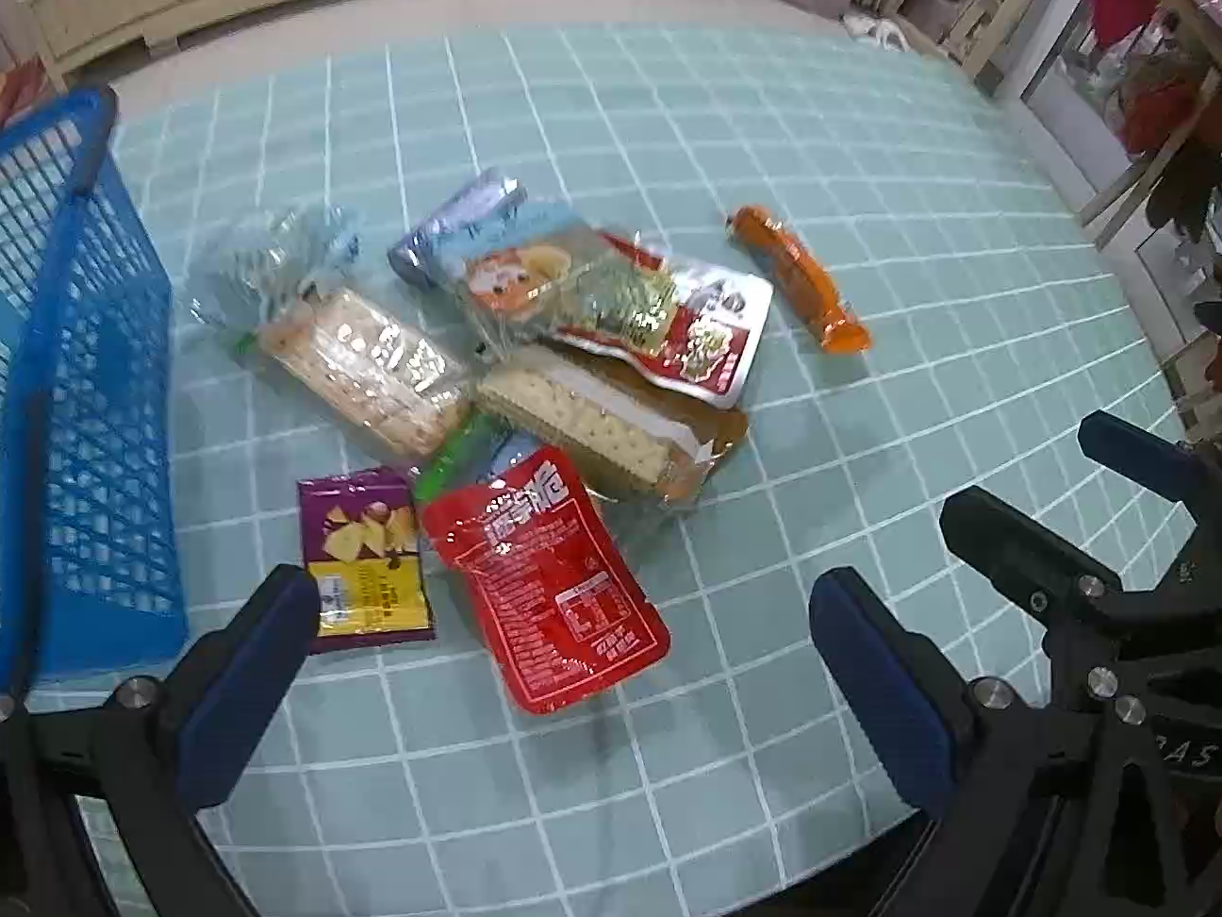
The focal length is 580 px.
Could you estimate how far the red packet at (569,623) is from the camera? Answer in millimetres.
The red packet at (569,623) sits about 183 mm away.

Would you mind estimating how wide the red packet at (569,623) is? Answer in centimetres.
It's about 5.3 cm across.

